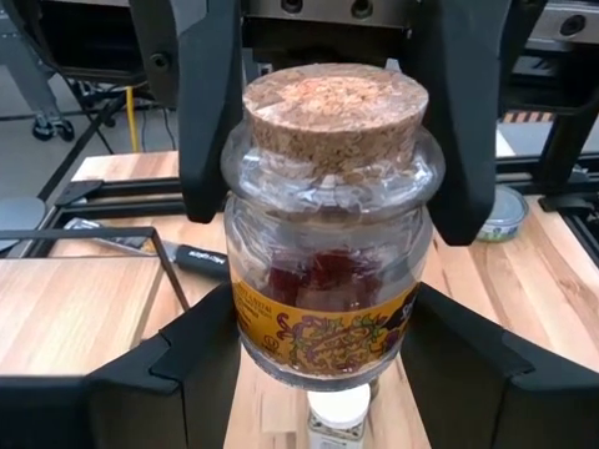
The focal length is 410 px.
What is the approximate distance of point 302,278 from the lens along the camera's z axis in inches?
2.75

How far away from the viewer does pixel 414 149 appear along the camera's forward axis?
0.067 meters

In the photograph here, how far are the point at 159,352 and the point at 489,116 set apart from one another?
2.70 inches

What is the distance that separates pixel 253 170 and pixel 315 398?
0.263 metres

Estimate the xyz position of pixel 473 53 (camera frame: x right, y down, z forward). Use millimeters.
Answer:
(33, -33, 78)

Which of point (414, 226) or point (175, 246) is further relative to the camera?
point (175, 246)

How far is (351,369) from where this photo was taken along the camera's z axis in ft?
0.274

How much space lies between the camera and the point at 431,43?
8.8 centimetres

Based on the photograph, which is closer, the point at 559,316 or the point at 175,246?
the point at 559,316

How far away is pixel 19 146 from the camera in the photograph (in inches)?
93.11

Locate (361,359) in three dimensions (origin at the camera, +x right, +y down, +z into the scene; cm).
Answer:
(1.2, 2.7, 8.2)

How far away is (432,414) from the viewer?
0.082m

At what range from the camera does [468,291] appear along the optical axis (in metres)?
0.487

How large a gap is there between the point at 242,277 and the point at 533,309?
482 millimetres

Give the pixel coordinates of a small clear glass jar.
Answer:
(328, 255)

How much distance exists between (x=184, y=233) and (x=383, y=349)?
1.784 feet

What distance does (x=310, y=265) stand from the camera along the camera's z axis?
0.223ft

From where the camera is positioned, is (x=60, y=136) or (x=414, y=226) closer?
(x=414, y=226)
